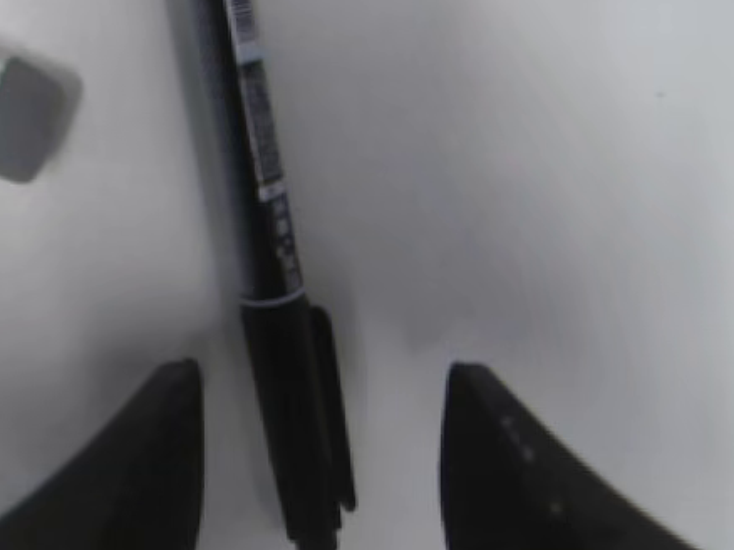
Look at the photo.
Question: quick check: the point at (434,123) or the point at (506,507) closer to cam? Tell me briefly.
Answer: Should be the point at (506,507).

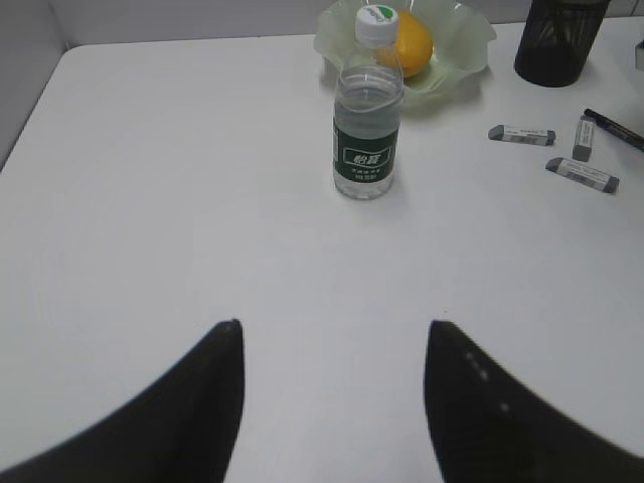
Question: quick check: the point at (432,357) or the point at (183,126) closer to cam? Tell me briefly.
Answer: Should be the point at (432,357).

